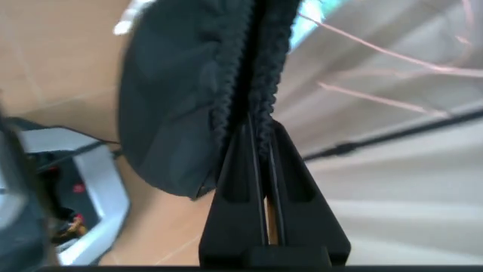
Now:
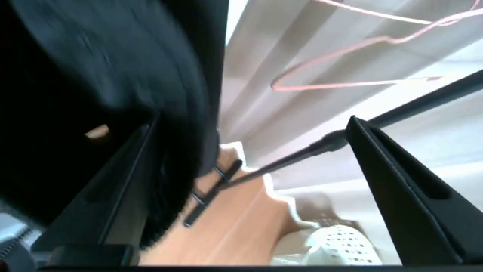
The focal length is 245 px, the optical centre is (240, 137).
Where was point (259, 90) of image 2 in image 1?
[299, 103]
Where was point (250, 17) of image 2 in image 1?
[313, 44]
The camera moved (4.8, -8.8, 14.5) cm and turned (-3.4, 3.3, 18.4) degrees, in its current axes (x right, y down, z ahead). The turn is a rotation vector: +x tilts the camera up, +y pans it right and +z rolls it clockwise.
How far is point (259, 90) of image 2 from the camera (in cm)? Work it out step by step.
Match in image 1: (299, 103)
Lens distortion: small
Corrected for the turn = (299, 103) rotated by (3.4, -3.3, -18.4) degrees = (269, 74)
Shift in y = 74 − 90 = -16 px
Pixels from centre = 74 − 137 = -63 px
Depth = (focal length × move down − pixels from centre × move ahead) ÷ shift = (245 × (-8.8) − (-63) × 14.5) ÷ (-16) = (-2156 − (-913.5)) ÷ (-16) = -1242.5 ÷ (-16) = 77.7 cm
